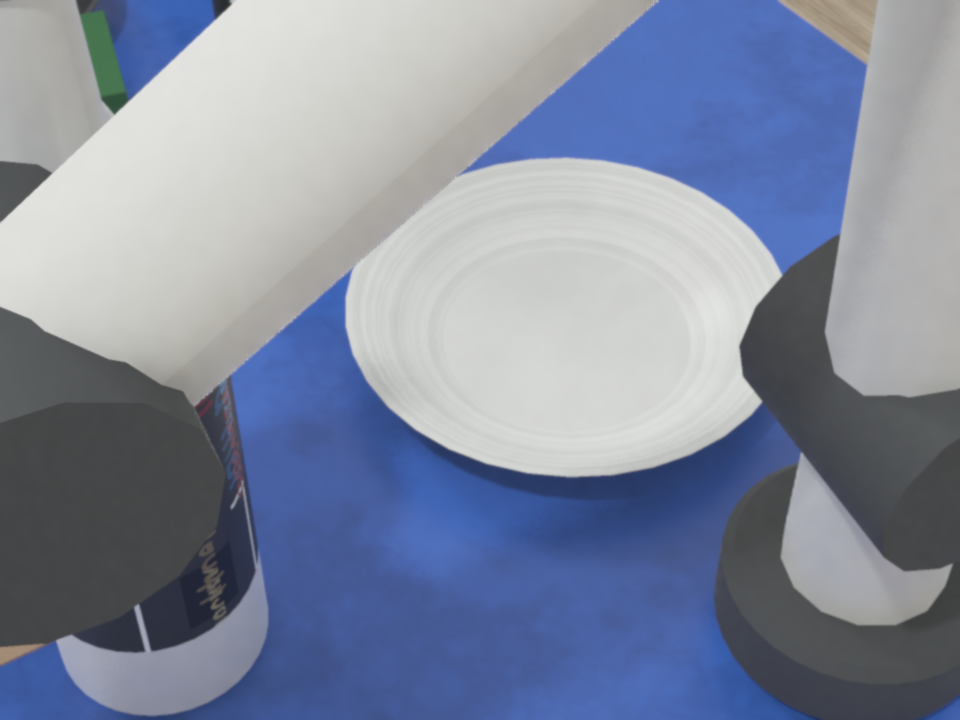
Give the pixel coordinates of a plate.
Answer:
(563, 317)

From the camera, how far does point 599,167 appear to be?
0.758m

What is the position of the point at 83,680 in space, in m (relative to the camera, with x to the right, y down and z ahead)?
(-0.139, 0.112, 0.590)

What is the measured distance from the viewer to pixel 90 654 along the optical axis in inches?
22.45

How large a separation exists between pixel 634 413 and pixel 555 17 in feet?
1.211

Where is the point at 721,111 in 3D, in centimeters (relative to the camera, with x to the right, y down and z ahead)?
(11.8, -12.2, 82.3)

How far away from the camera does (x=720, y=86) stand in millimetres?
837

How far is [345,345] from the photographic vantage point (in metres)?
0.716

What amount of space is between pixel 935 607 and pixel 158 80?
1.155 ft

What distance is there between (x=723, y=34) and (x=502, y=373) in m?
0.267

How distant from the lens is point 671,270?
2.417 feet

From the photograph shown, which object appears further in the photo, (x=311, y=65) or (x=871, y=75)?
(x=871, y=75)

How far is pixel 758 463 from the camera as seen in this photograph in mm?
672

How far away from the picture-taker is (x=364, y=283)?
2.326ft

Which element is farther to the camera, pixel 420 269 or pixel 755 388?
pixel 420 269

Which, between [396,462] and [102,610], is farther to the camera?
[396,462]

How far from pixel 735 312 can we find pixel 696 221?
5.2 centimetres

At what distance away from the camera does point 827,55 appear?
85.4cm
